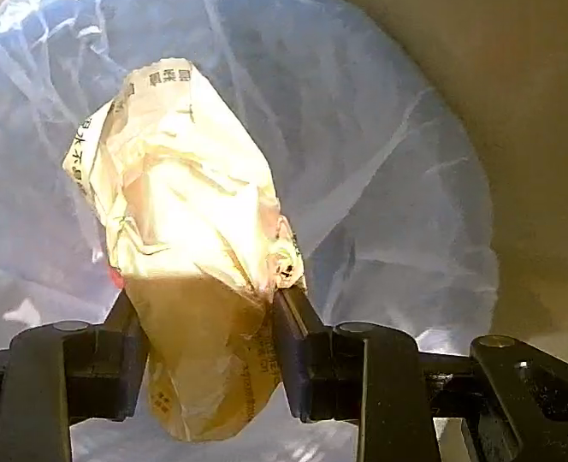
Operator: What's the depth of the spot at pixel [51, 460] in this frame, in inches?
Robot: Seen from the camera, the spot at pixel [51, 460] lies at a depth of 2.5 inches.
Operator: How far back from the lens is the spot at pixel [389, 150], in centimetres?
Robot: The camera is separated from the spot at pixel [389, 150] by 23.8 centimetres.
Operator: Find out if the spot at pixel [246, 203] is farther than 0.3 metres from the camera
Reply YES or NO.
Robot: NO
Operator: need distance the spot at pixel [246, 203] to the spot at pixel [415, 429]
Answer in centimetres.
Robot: distance from the spot at pixel [246, 203] to the spot at pixel [415, 429] is roughly 7.7 centimetres
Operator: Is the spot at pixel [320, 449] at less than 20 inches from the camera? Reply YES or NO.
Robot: YES
